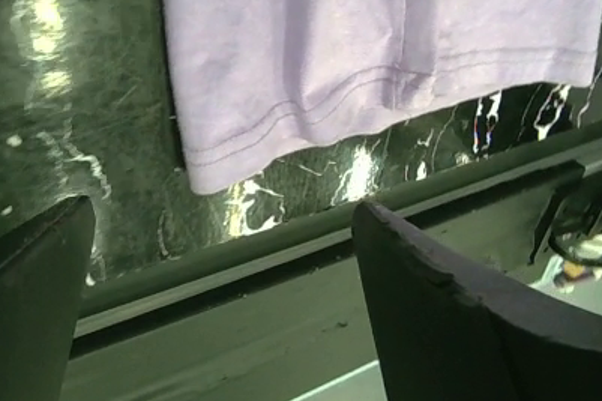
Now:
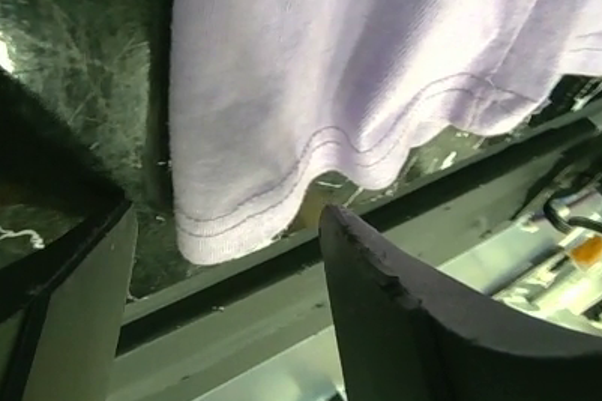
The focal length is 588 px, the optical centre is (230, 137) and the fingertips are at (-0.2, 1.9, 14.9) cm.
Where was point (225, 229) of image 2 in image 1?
[216, 159]
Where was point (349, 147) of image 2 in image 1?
[300, 112]
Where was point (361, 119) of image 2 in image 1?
[300, 85]
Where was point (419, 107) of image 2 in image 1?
[354, 91]
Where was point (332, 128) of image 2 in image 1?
[289, 102]
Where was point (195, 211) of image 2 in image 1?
[194, 143]
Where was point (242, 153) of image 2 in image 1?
[218, 98]
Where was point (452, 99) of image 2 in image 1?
[380, 88]
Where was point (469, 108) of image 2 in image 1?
[392, 92]
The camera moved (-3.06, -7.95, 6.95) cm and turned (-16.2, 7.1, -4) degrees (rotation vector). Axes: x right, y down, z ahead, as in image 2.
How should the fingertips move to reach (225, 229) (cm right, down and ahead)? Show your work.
Match in image 1: (216, 159)
Lens distortion: small
Corrected for the turn = (216, 159) rotated by (16.2, -7.1, 4) degrees = (145, -15)
Disparity in y = -15 − 229 = -244 px
Pixels from centre = -15 − 137 = -152 px
Depth = (focal length × move down − pixels from centre × move ahead) / disparity = (588 × (-7.95) − (-152) × 6.95) / (-244) = (-4674.6 − (-1056.4)) / (-244) = -3618.2 / (-244) = 14.8 cm
Right of the camera = (x − centre x) × depth / focal length = (225 − 230) × 14.8 / 588 = -0.1 cm
Down from the camera = (y − centre y) × depth / focal length = (229 − 137) × 14.8 / 588 = 2.3 cm
From the fingertips = (right, down, depth) − fingertips = (-0.1, 2.3, 14.8) − (-0.2, 1.9, 14.9) = (0.1, 0.4, -0.1) cm
If I closed now, would that point be between the fingertips? yes
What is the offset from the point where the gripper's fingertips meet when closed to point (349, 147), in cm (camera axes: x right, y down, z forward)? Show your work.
Match in image 1: (300, 112)
Lens distortion: small
Corrected for the turn = (300, 112) rotated by (16.2, -7.1, 4) degrees = (236, -58)
Disparity in y = -58 − 147 = -205 px
Pixels from centre = -58 − 137 = -195 px
Depth = (focal length × move down − pixels from centre × move ahead) / disparity = (588 × (-7.95) − (-195) × 6.95) / (-205) = (-4674.6 − (-1355.25)) / (-205) = -3319.35 / (-205) = 16.2 cm
Right of the camera = (x − centre x) × depth / focal length = (349 − 230) × 16.2 / 588 = 3.3 cm
Down from the camera = (y − centre y) × depth / focal length = (147 − 137) × 16.2 / 588 = 0.3 cm
From the fingertips = (right, down, depth) − fingertips = (3.3, 0.3, 16.2) − (-0.2, 1.9, 14.9) = (3.5, -1.6, 1.3) cm
If I closed now, would that point be between the fingertips? no
